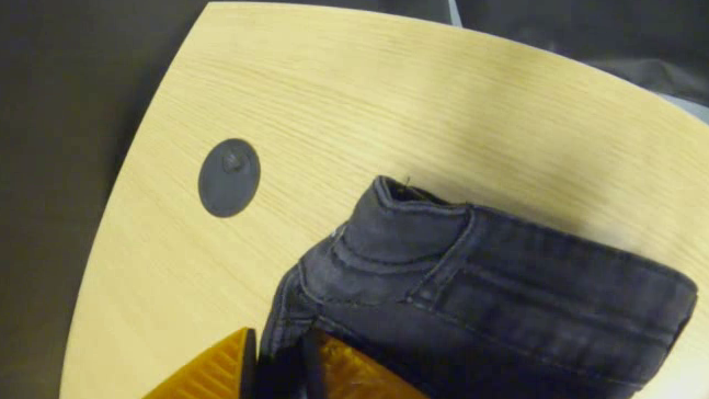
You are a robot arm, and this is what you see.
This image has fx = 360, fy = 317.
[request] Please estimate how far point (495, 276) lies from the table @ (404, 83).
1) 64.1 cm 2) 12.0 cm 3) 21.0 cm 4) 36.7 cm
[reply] 2
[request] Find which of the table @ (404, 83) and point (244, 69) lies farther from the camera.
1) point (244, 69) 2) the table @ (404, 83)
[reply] 1
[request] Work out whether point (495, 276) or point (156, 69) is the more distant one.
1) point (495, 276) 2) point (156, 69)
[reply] 2
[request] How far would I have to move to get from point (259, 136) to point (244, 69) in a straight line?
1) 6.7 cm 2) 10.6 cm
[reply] 1
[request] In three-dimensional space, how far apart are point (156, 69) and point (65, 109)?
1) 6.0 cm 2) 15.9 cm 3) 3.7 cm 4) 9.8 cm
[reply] 4
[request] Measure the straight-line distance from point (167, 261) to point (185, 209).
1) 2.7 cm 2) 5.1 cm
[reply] 2
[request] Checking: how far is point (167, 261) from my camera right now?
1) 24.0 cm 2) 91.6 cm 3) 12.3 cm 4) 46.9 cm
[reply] 1
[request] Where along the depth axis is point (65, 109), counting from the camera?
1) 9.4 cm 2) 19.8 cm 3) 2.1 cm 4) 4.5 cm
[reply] 2
